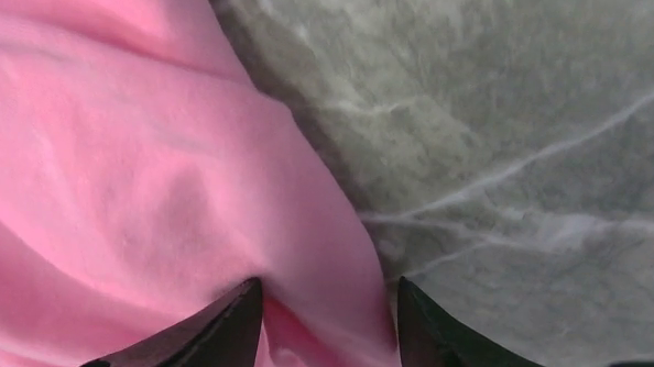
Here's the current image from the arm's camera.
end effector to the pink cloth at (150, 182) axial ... 0.02 meters.
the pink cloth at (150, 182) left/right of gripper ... Left.
